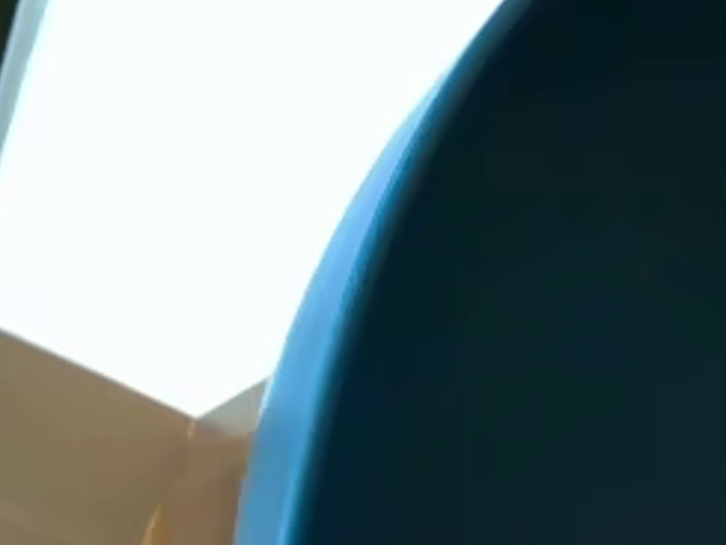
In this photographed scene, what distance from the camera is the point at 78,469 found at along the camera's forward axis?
120.7cm

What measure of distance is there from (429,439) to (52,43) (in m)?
0.616

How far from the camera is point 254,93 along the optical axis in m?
0.644

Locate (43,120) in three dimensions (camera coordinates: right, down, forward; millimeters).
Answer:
(-258, -122, 762)

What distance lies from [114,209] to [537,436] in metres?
0.761

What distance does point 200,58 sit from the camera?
62.7cm

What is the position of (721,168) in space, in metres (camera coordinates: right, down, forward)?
(0.052, -0.015, 0.150)

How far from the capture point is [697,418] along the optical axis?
0.498 ft

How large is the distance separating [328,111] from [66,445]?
2.459 ft

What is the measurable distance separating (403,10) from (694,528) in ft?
1.425

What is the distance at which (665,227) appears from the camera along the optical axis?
0.481 ft

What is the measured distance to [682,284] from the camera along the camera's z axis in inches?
5.90

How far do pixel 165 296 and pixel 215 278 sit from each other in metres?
0.100

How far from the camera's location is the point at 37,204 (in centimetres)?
89.2

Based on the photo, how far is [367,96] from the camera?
0.616 m

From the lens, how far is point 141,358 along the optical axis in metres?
1.172

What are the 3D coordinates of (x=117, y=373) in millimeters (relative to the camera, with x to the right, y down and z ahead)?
(-326, 134, 1248)
